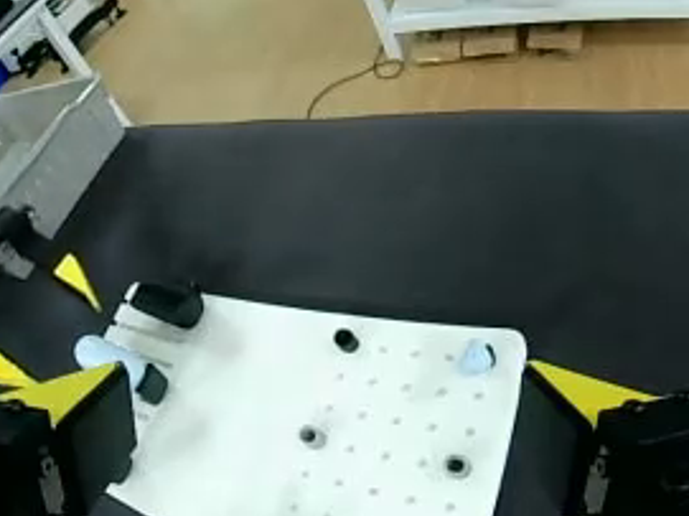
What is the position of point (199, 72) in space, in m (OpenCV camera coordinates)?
(-0.659, -0.827, 2.267)

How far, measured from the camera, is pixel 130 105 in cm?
235.0

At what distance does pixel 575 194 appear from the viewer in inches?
12.44

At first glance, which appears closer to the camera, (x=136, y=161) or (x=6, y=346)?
(x=6, y=346)

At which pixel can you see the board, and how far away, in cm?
(352, 446), 27.5 cm

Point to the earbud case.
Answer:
(100,352)

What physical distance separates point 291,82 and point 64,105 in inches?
55.79

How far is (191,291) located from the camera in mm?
343

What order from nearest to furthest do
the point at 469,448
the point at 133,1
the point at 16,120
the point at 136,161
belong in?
the point at 469,448 → the point at 136,161 → the point at 16,120 → the point at 133,1

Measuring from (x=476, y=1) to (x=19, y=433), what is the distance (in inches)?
67.16

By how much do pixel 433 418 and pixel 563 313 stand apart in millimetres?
90

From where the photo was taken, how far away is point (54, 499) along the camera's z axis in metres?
0.072

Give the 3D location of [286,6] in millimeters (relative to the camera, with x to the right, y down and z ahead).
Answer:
(-279, -1184, 2338)

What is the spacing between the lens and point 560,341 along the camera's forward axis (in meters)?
0.270

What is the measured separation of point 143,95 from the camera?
2.352 metres

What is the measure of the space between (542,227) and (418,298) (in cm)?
8.8

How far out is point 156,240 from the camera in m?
0.446

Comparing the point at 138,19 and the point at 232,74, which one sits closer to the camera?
the point at 232,74

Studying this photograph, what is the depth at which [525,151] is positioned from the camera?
0.351 metres
